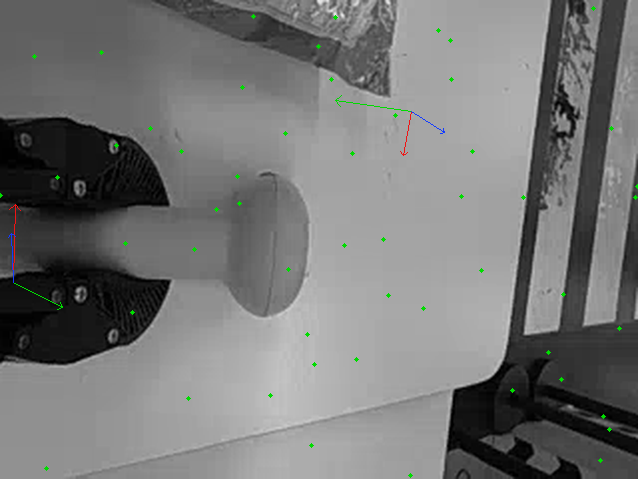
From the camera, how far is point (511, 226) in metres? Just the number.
0.450
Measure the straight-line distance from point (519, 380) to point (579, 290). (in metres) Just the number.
0.804
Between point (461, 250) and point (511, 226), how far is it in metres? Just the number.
0.089
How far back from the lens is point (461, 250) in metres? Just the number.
0.397
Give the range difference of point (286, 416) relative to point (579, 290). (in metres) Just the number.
-2.243
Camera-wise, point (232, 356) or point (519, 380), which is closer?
point (232, 356)
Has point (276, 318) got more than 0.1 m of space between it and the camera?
yes
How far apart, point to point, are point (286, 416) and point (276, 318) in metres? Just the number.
0.068
